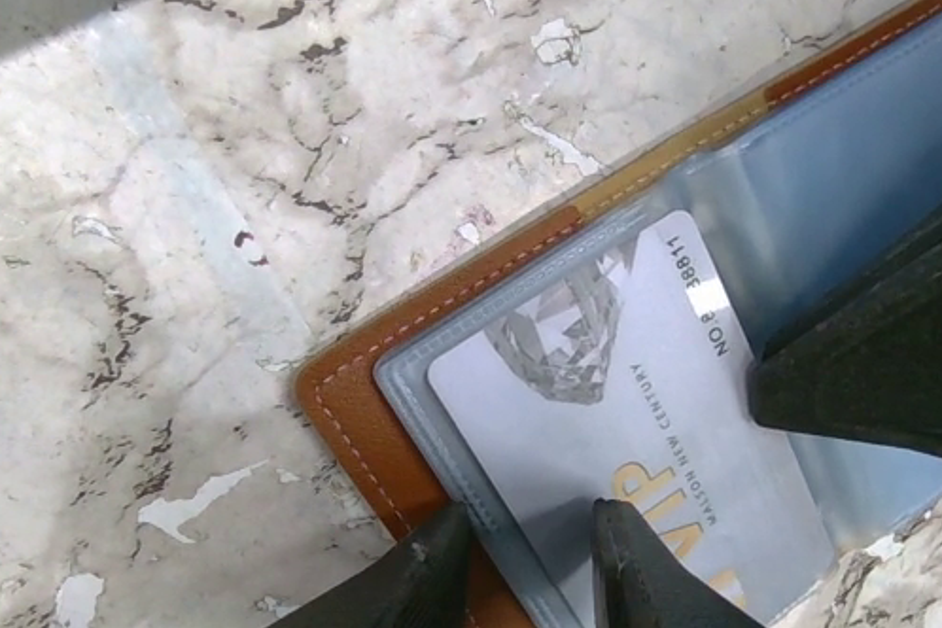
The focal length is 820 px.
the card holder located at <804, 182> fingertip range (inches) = 3.3
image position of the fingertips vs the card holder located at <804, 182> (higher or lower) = lower
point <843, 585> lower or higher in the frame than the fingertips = lower
